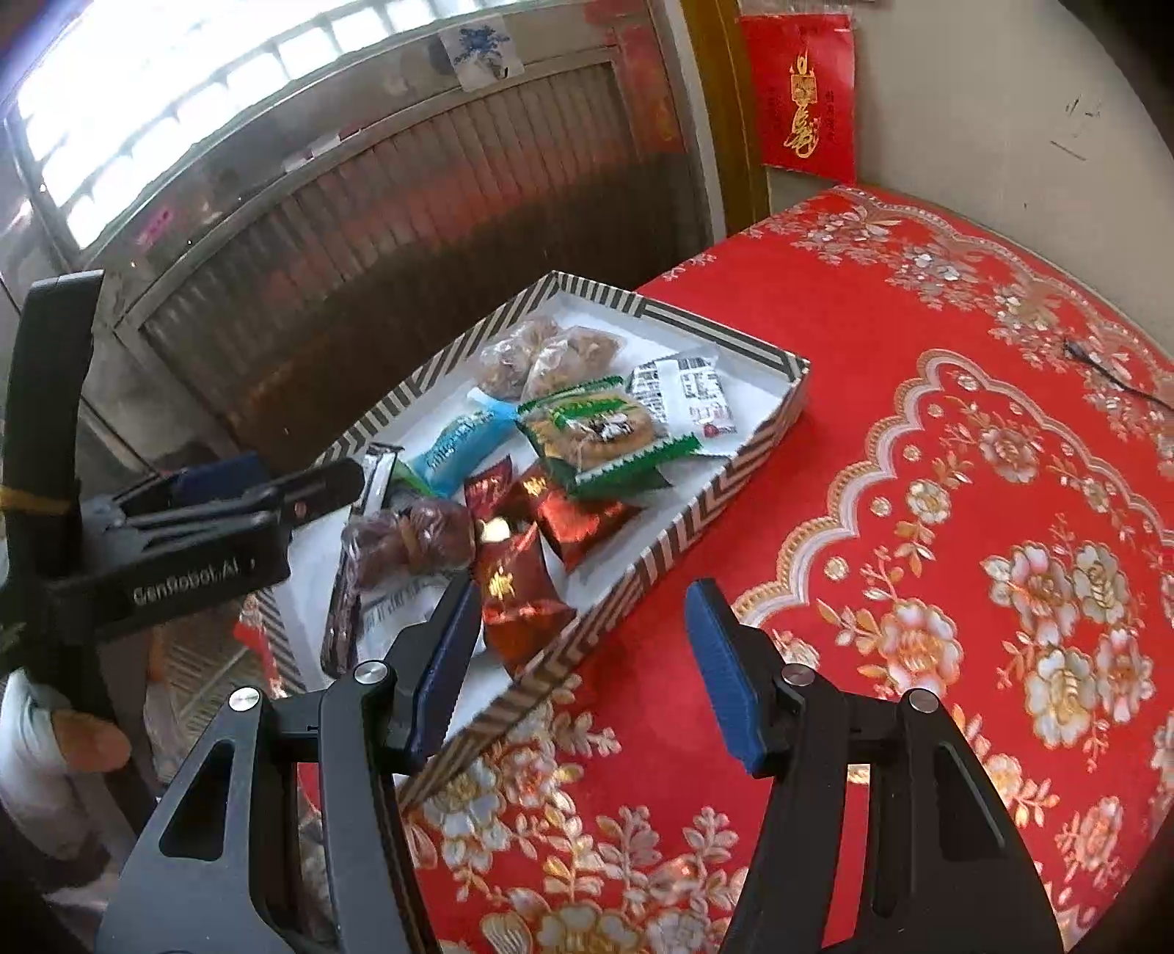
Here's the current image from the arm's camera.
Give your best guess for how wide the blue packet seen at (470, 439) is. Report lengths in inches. The blue packet seen at (470, 439): about 1.2 in.
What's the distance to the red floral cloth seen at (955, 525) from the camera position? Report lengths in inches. The depth is 6.9 in.
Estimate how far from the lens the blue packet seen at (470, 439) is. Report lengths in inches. That's 10.5 in.
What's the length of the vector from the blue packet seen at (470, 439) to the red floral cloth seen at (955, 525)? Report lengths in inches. Approximately 11.1 in.
